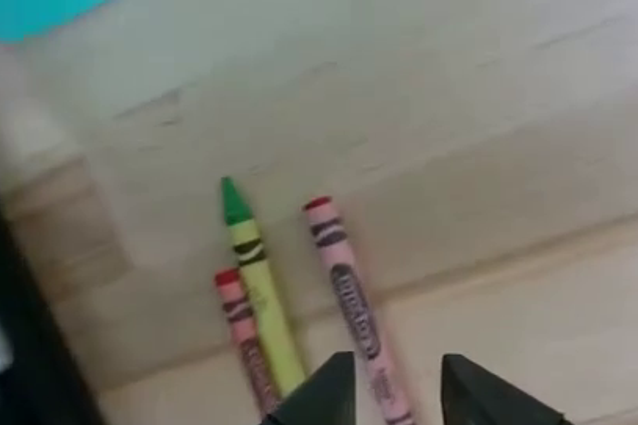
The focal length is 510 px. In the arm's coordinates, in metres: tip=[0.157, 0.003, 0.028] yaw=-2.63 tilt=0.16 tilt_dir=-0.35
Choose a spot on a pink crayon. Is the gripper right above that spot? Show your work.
Pink crayon: pixel (323, 214)
Going straight down, the gripper lands at: (404, 320)
Offset right in the picture ≈ -0.023 m
Offset up in the picture ≈ 0.031 m
Picture right, in the arm's axes = (cos(yaw), sin(yaw)) = (cos(-2.63), sin(-2.63)) = (-0.872, -0.490)
Picture up, in the arm's axes = (-sin(yaw), cos(yaw)) = (0.490, -0.872)
Move = offset right × picture right + offset up × picture up = -0.023 × (-0.872, -0.490) + 0.031 × (0.490, -0.872) = (0.035, -0.016) m
New position = tip + move = (0.157, 0.003) + (0.035, -0.016) = (0.192, -0.013) m
Length of the move = √(0.035² + (-0.016)²) = 0.038 m
Lined up (within 0.02 m)? 0.038 ≥ 0.02, so no
